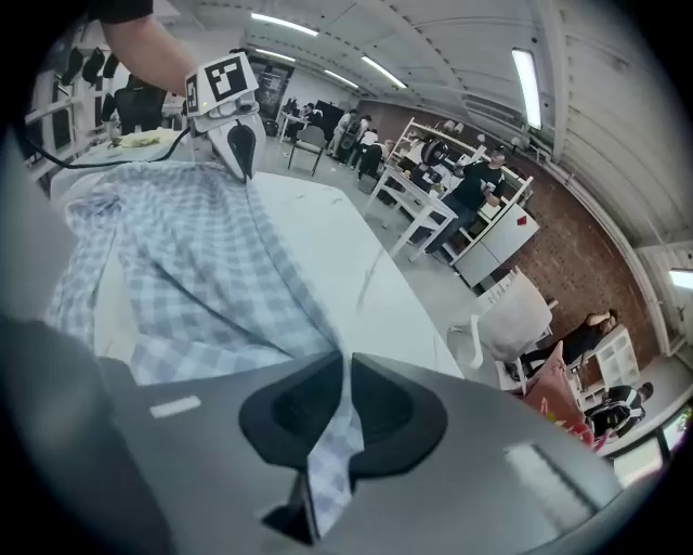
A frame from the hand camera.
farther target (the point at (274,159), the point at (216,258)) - the point at (274,159)
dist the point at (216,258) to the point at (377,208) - 2.99 m
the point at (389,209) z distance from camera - 3.13 m
